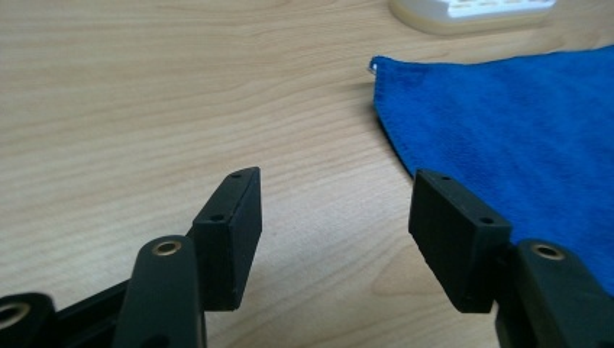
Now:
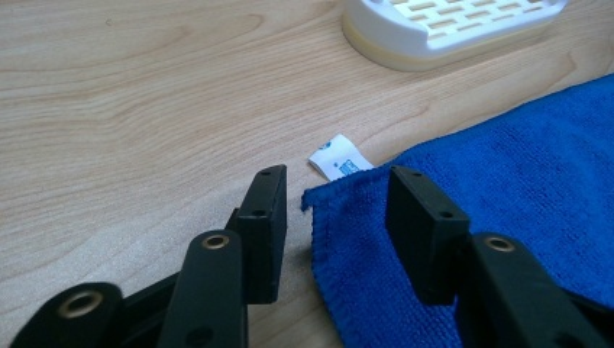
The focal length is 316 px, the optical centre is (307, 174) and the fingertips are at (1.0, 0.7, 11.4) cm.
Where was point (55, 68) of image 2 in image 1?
[216, 11]
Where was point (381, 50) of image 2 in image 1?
[415, 15]
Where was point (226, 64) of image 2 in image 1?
[315, 19]
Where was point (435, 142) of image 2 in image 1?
[451, 66]
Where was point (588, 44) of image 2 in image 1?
[577, 33]
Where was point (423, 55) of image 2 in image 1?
[445, 21]
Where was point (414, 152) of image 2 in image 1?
[437, 67]
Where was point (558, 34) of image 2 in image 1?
[552, 25]
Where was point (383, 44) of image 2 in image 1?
[416, 11]
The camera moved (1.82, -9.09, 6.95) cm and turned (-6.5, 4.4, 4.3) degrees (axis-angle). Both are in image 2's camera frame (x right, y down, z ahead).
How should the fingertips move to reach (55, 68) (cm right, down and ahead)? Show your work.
In image 1: (216, 11)
Lens distortion: small
Without the rotation = (216, 11) rotated by (6.5, -4.4, -4.3) degrees = (167, -34)
Disparity in x = 167 - 55 = 112 px
Pixels from centre = 167 - 307 = -140 px
Depth = (focal length * move right - pixels from centre * move ahead) / disparity = (316 * 1.82 - (-140) * 6.95) / 112 = (575.12 - (-973)) / 112 = 1548.12 / 112 = 13.8 cm
Right of the camera = (x - centre x) * depth / focal length = (55 - 307) * 13.8 / 316 = -11.0 cm
Down from the camera = (y - centre y) * depth / focal length = (68 - 174) * 13.8 / 316 = -4.6 cm
From the fingertips = (right, down, depth) - fingertips = (-11.0, -4.6, 13.8) - (1.0, 0.7, 11.4) = (-12.0, -5.3, 2.4) cm
Would closing now pinch that exact spot? no
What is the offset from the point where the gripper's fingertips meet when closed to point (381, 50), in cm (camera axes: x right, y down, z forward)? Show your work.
In image 1: (415, 15)
Lens distortion: small
Without the rotation = (415, 15) rotated by (6.5, -4.4, -4.3) degrees = (381, -36)
Disparity in y = -36 - 50 = -86 px
Pixels from centre = -36 - 174 = -210 px
Depth = (focal length * move down - pixels from centre * move ahead) / disparity = (316 * (-9.09) - (-210) * 6.95) / (-86) = (-2872.44 - (-1459.5)) / (-86) = -1412.94 / (-86) = 16.4 cm
Right of the camera = (x - centre x) * depth / focal length = (381 - 307) * 16.4 / 316 = 3.8 cm
Down from the camera = (y - centre y) * depth / focal length = (50 - 174) * 16.4 / 316 = -6.4 cm
From the fingertips = (right, down, depth) - fingertips = (3.8, -6.4, 16.4) - (1.0, 0.7, 11.4) = (2.8, -7.1, 5.0) cm
Would closing now pinch that exact spot? no
